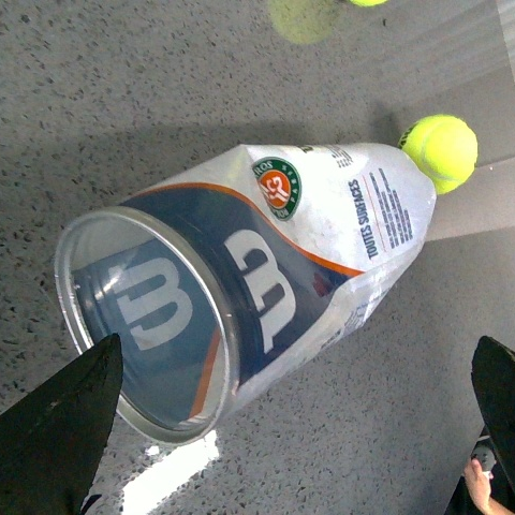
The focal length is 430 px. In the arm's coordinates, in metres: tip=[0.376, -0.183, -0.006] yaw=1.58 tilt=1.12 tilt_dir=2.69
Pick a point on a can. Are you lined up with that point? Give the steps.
Can: pixel (224, 274)
Going straight down, the gripper lands at: (232, 364)
Error right in the picture ≈ -0.005 m
Error up in the picture ≈ 0.025 m
Picture right, in the arm's axes = (cos(yaw), sin(yaw)) = (cos(1.58), sin(1.58)) = (-0.009, 1.000)
Picture up, in the arm's axes = (-sin(yaw), cos(yaw)) = (-1.000, -0.009)
Move = error right * picture right + error up * picture up = -0.005 * (-0.009, 1.000) + 0.025 * (-1.000, -0.009) = (-0.025, -0.005) m
Target = tip + move = (0.376, -0.183) + (-0.025, -0.005) = (0.351, -0.188) m
Length of the move = sqrt((-0.025)^2 + (-0.005)^2) = 0.025 m
Lined up (within 0.02 m)? 0.025 >= 0.02, so no
